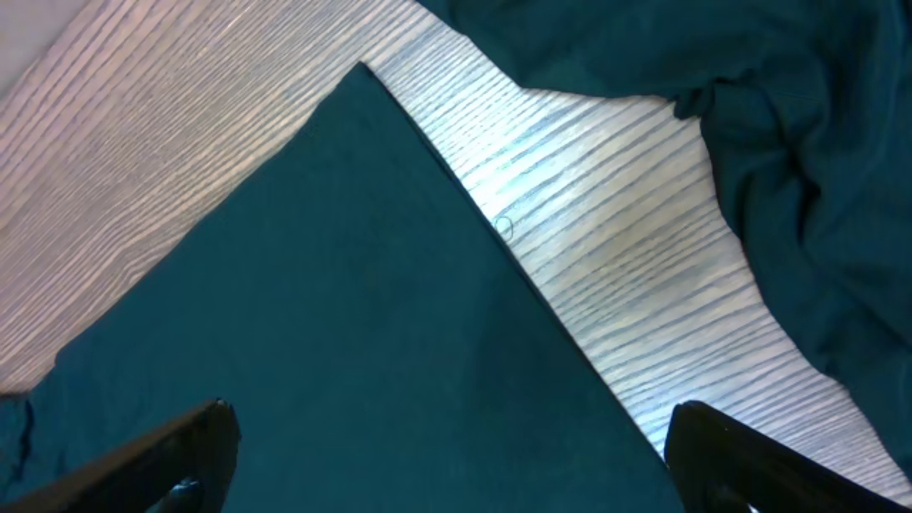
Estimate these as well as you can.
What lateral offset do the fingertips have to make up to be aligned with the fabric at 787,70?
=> right by 15.9 cm
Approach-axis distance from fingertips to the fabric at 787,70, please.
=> roughly 16.5 cm
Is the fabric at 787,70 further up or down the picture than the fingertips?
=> up
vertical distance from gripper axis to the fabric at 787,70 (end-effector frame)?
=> up by 6.1 cm
